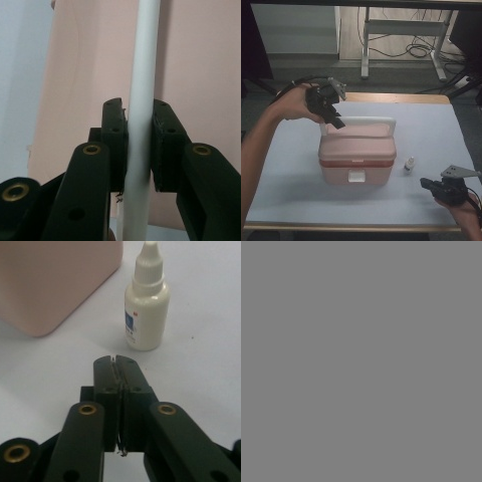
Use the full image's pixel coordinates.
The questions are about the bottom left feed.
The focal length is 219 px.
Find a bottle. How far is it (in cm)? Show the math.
Pixel: (145, 306)
Edges: (124, 296), (170, 296)
Apparent size = 170 - 124 = 46 px
Physical size: about 3.0 cm
Depth = focal length * physical size / apparent size = 219 * 3.0 / 46 = 14.3 cm
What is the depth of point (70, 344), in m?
0.199
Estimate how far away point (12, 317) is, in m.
0.190
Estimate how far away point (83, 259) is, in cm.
19.1
